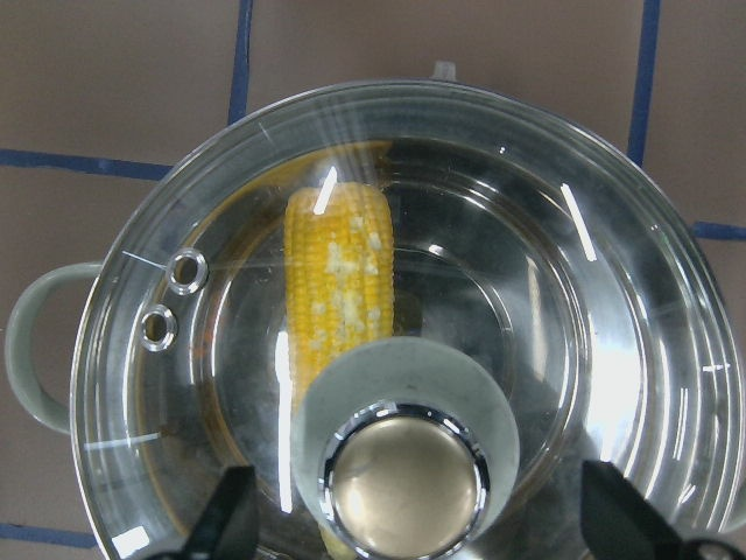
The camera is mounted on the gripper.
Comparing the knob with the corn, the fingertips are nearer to the knob.
